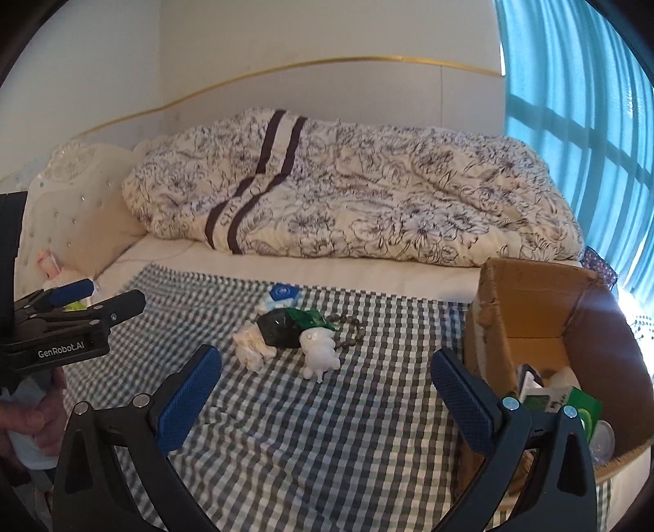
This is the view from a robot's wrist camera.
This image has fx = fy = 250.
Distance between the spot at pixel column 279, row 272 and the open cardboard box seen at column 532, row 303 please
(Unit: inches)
19.4 in

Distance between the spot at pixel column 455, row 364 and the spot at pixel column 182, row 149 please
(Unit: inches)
42.6 in

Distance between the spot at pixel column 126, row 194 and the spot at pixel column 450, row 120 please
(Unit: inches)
57.6 in

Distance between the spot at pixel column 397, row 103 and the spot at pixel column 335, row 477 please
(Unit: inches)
51.7 in

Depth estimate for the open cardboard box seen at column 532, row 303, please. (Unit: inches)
10.9 in

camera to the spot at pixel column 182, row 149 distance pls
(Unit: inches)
31.3 in

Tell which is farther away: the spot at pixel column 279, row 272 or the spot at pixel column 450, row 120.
the spot at pixel column 450, row 120

